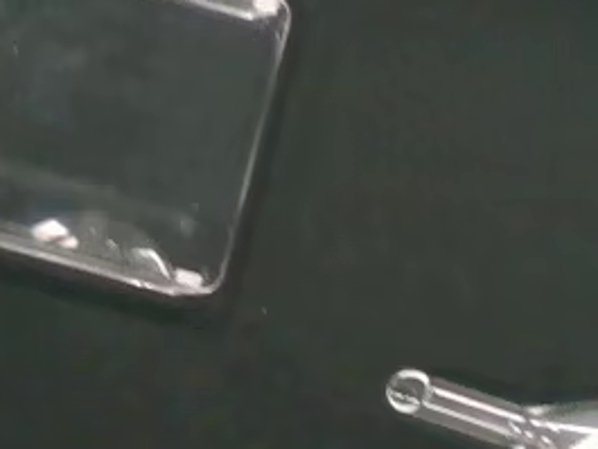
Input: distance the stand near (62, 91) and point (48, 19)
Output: Approximately 2.3 cm
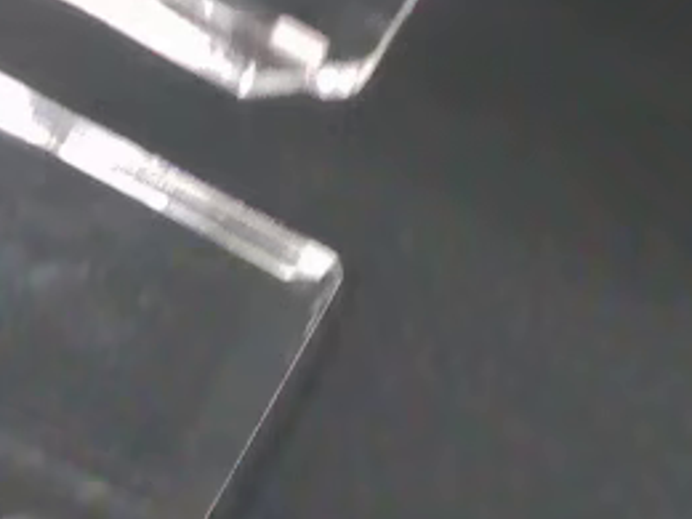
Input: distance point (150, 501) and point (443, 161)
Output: Approximately 11.1 cm
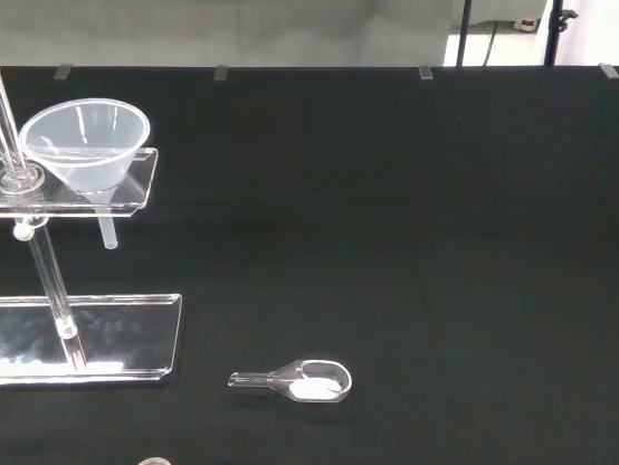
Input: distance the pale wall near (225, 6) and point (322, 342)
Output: Approximately 85.8 cm
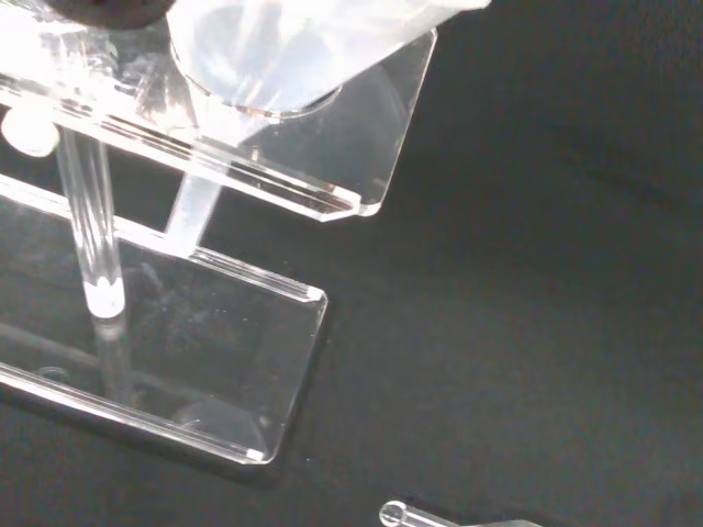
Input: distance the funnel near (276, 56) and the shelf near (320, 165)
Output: Approximately 3.0 cm
